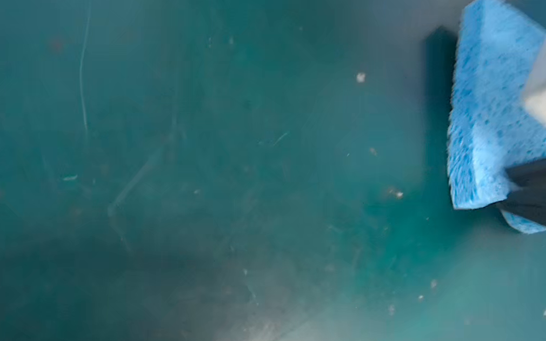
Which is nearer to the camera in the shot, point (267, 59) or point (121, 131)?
point (121, 131)

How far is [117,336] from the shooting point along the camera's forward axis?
0.119m

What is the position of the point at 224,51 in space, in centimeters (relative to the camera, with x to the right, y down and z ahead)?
(-2.3, -4.8, 16.6)

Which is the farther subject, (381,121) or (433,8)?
(433,8)

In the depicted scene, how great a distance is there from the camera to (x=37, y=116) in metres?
0.123

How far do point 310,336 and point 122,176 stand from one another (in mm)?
101

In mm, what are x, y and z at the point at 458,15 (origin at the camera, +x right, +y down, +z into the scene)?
(117, -91, 256)

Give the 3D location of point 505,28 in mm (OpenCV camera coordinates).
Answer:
(134, -76, 235)

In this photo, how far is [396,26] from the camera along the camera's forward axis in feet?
0.739

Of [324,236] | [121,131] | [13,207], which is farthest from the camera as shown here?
[324,236]

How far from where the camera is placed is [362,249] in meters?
0.179

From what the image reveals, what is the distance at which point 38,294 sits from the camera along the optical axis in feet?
0.364

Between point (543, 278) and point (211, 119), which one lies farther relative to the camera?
point (543, 278)

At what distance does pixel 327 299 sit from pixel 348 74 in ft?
0.352

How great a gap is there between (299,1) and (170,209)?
0.120 meters

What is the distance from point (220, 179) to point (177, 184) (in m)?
0.019

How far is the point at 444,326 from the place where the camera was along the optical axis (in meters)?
0.195

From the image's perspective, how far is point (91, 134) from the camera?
131mm

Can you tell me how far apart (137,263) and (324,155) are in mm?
98

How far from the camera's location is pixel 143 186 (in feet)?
0.444

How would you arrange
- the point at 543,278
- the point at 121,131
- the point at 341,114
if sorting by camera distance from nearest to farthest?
the point at 121,131 < the point at 341,114 < the point at 543,278

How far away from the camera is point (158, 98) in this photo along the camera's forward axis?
146 mm
